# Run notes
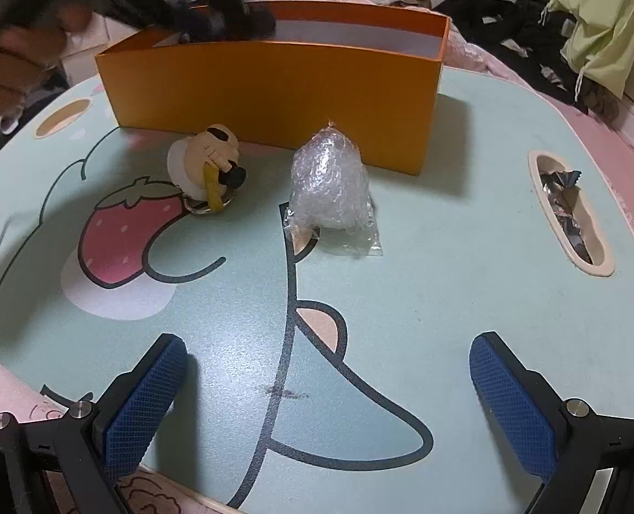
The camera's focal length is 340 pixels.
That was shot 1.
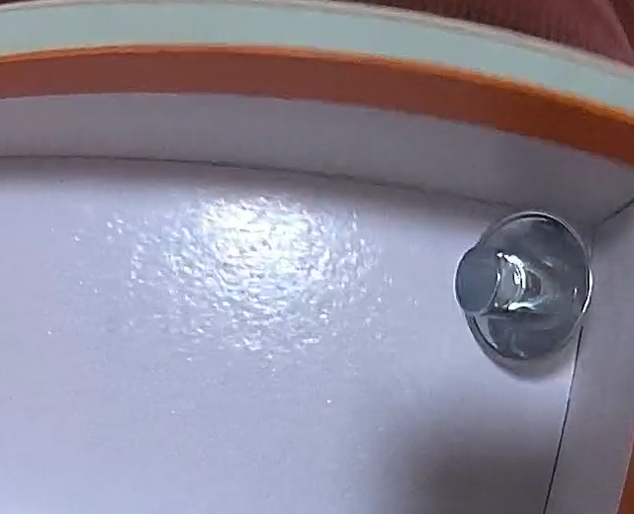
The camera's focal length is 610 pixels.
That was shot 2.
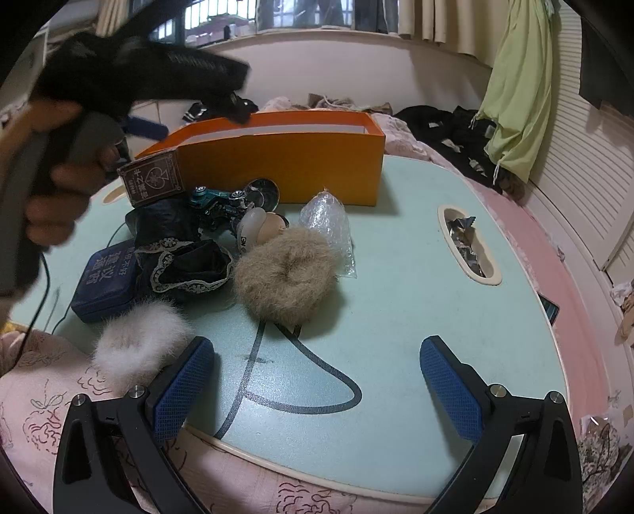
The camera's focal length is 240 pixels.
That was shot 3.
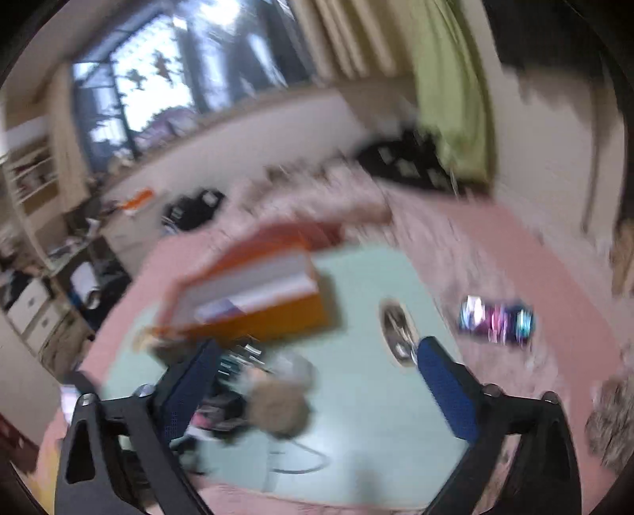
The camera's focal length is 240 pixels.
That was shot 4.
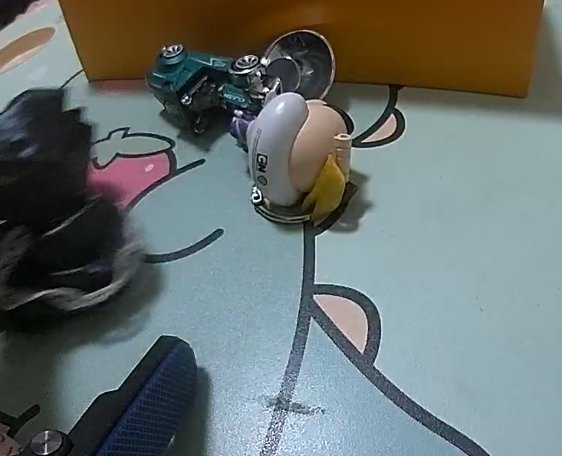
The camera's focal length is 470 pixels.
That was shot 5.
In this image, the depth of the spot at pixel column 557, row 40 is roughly 20.7cm.
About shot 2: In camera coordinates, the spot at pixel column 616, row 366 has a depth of 12.5cm.
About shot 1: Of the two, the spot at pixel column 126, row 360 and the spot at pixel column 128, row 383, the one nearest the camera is the spot at pixel column 128, row 383.
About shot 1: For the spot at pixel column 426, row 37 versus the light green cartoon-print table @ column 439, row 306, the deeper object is the spot at pixel column 426, row 37.
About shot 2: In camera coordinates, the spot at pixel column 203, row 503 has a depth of 16.1cm.
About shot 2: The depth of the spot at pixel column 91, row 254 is 17.6cm.
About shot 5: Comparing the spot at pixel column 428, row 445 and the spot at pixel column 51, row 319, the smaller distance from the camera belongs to the spot at pixel column 428, row 445.
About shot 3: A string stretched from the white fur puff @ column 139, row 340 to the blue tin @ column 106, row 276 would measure 7.8cm.
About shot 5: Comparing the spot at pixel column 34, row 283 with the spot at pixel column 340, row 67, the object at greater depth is the spot at pixel column 340, row 67.
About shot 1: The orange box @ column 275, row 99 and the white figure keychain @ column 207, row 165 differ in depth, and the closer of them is the white figure keychain.
